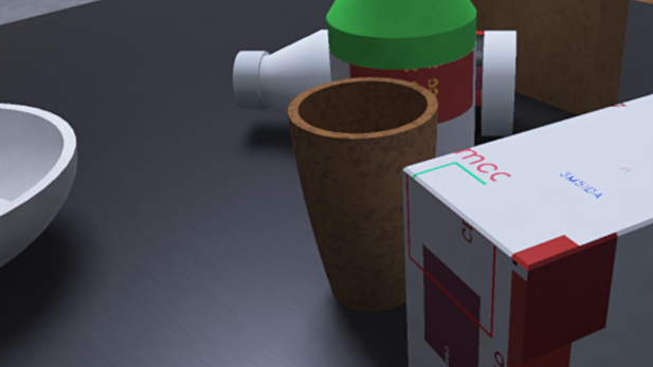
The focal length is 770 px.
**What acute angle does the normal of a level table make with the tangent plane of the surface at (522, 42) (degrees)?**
0°

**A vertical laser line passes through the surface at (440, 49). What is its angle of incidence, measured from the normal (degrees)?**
90°

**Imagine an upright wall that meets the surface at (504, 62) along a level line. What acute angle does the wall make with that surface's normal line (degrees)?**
45°

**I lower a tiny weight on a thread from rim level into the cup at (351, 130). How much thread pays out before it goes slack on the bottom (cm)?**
7.0 cm

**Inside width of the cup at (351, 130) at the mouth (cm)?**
4.3 cm

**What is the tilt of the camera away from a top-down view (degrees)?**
61°

